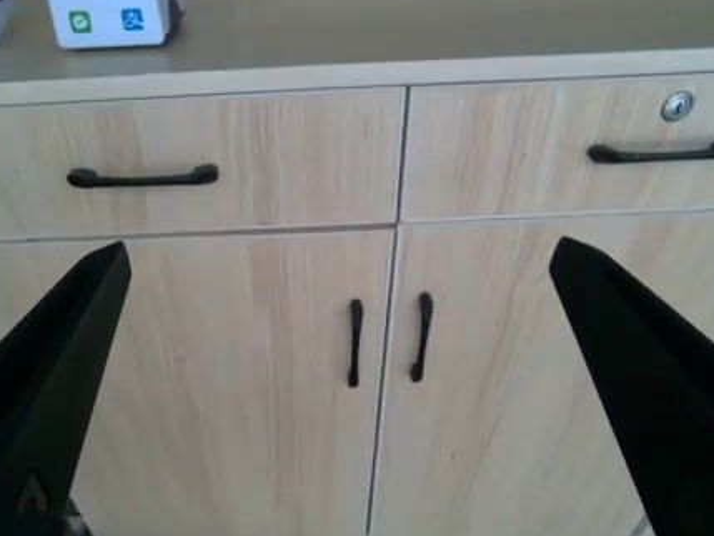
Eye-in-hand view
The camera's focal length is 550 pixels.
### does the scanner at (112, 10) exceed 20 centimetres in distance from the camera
yes

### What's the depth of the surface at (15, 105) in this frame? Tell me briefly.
It's about 33.7 centimetres away.

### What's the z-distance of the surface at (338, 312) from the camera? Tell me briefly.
Close to 49.4 centimetres.

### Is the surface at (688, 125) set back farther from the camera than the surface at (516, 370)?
no

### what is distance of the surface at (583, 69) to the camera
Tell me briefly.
Around 37.1 centimetres.

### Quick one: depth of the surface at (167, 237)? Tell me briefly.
Roughly 41.8 centimetres from the viewpoint.

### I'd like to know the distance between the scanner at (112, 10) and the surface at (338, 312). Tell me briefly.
Looks like 29.6 centimetres.

